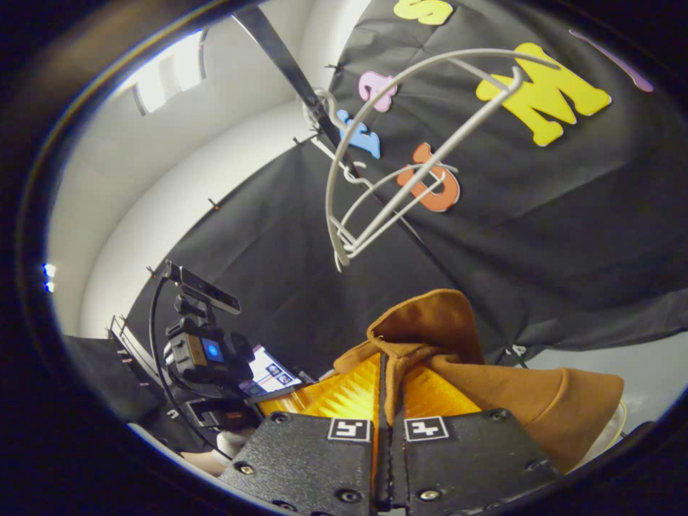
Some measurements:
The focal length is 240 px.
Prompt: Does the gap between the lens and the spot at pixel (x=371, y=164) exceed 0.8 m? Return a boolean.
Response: true

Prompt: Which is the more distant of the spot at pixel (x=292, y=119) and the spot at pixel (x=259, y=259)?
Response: the spot at pixel (x=292, y=119)

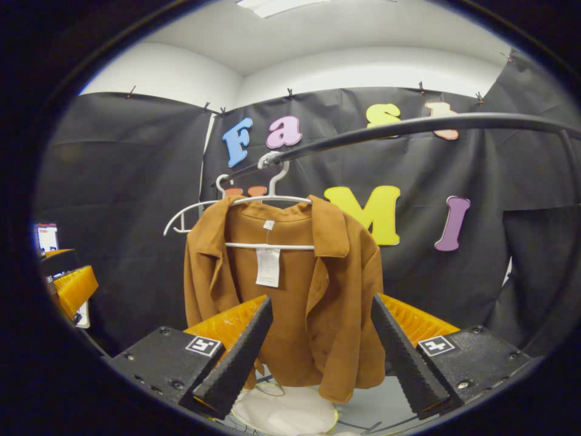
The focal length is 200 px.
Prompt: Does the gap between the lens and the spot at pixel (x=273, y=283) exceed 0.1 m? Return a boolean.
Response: true

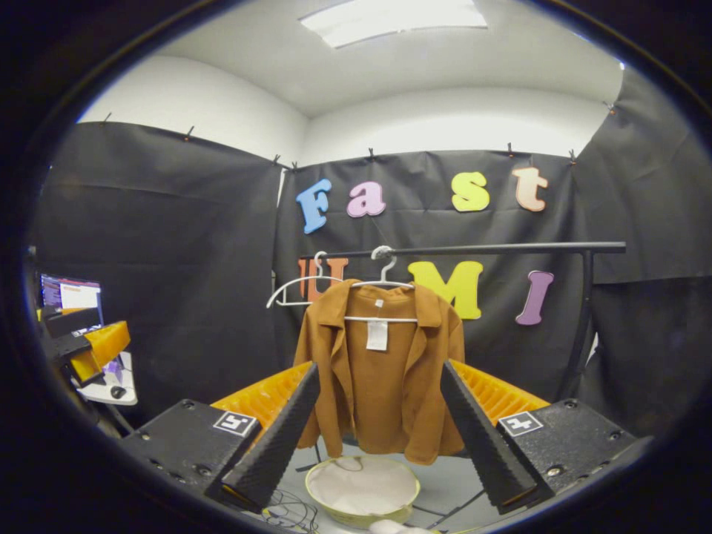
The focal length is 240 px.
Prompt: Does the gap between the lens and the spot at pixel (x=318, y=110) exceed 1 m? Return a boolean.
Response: true

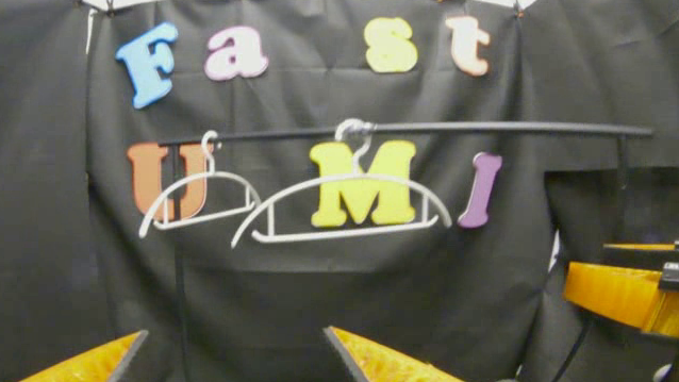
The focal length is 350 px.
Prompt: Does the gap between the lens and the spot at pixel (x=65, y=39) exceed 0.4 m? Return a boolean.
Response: true

